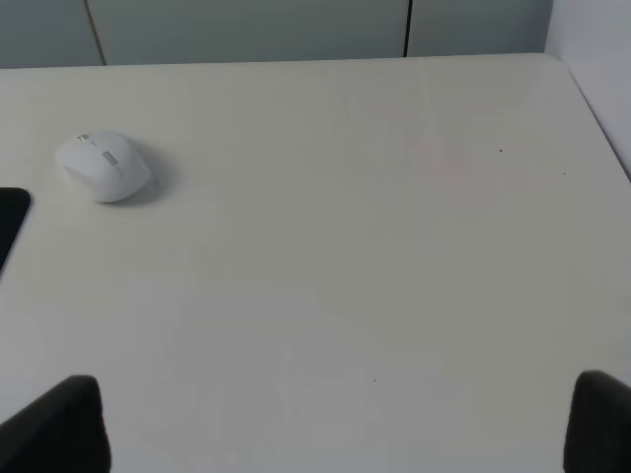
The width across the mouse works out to 66 mm.
